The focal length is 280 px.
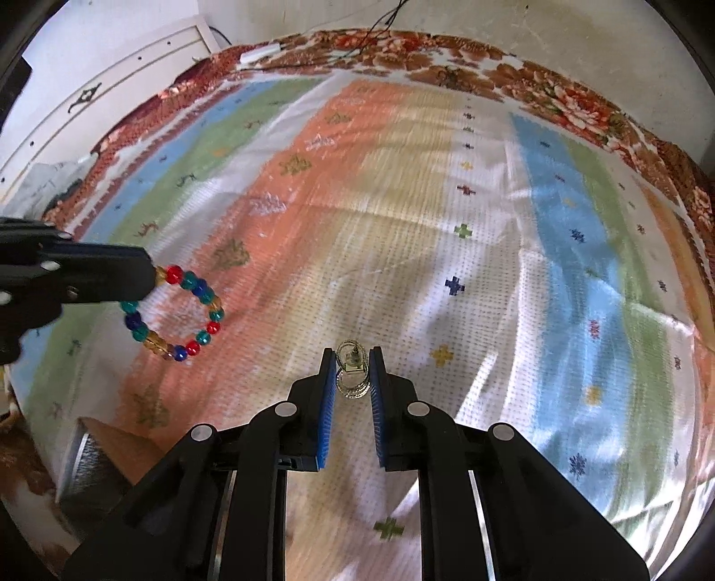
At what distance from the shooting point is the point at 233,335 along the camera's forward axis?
0.614ft

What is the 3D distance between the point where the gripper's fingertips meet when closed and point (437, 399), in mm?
64

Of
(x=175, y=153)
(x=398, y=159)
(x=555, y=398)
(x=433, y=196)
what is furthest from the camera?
(x=175, y=153)

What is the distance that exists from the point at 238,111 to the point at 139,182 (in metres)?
0.22

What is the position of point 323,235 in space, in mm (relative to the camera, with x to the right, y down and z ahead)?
(-28, -49, 232)

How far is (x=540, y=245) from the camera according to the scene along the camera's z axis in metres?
0.21

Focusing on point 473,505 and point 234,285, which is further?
point 234,285

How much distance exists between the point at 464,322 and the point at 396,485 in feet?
0.39

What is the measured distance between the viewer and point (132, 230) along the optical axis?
251 millimetres

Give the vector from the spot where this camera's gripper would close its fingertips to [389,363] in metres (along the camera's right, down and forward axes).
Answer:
(0.020, 0.009, 0.045)

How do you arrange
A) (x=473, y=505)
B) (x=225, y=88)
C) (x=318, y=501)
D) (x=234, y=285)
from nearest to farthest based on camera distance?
(x=473, y=505) < (x=318, y=501) < (x=234, y=285) < (x=225, y=88)

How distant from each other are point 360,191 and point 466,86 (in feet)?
1.55

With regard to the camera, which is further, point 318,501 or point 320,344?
point 320,344

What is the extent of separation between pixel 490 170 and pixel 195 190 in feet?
1.17

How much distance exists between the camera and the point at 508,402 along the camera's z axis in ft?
0.50

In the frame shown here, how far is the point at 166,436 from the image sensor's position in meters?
0.15

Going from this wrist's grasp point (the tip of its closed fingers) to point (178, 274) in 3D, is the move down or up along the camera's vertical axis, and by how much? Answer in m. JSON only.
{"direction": "up", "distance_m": 0.045}

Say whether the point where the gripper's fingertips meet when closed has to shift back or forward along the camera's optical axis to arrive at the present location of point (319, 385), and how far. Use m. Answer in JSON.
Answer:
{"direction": "back", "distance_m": 0.038}

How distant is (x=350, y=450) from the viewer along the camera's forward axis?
0.476 ft

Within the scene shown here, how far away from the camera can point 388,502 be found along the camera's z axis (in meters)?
0.12

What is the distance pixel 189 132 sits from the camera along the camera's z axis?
380 mm

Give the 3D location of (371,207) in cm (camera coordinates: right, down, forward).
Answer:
(1.4, -7.9, 24.5)

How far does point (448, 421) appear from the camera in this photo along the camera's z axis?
2.81 inches

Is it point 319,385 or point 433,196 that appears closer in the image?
point 319,385

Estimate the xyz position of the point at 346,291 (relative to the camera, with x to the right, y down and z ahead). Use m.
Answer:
(-0.008, -0.001, 0.203)

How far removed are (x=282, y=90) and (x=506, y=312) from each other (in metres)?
0.56

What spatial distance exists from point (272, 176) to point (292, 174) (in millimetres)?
24
